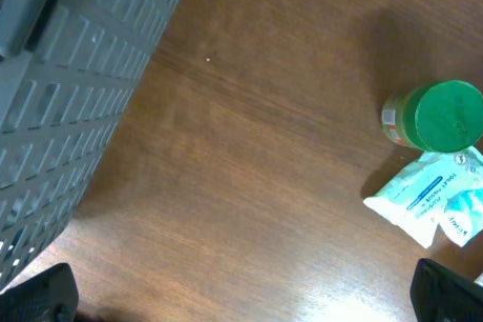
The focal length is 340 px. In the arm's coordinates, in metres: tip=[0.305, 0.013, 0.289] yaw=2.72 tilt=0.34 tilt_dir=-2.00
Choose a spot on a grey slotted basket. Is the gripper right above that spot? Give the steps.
Grey slotted basket: at (43, 104)
Spot straight below the gripper: (245, 159)
Offset right in the image ~ -0.109 m
Offset up in the image ~ 0.052 m
Image right, in the arm's axes = (cos(yaw), sin(yaw)) = (cos(2.72), sin(2.72)) = (-0.912, 0.409)
Image up, in the arm's axes = (-sin(yaw), cos(yaw)) = (-0.409, -0.912)
Move = offset right * image right + offset up * image up = -0.109 * (-0.912, 0.409) + 0.052 * (-0.409, -0.912) = (0.078, -0.092) m
Target = tip + move = (0.305, 0.013) + (0.078, -0.092) = (0.383, -0.079) m
Length of the move = sqrt(0.078**2 + (-0.092)**2) = 0.121 m
Lined up (within 0.02 m)? 0.121 >= 0.02, so no
